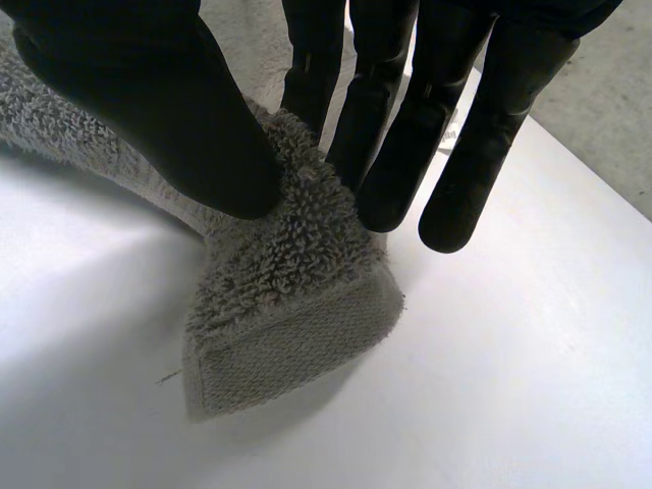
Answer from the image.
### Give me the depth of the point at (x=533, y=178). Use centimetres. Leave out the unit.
45.8

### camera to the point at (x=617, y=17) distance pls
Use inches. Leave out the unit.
18.9

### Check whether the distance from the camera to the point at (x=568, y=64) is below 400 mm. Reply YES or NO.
NO

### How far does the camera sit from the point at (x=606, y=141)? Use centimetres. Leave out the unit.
52.6

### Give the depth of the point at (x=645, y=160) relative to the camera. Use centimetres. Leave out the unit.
50.8

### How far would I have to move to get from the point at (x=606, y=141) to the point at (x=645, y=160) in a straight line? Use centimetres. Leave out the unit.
5.0

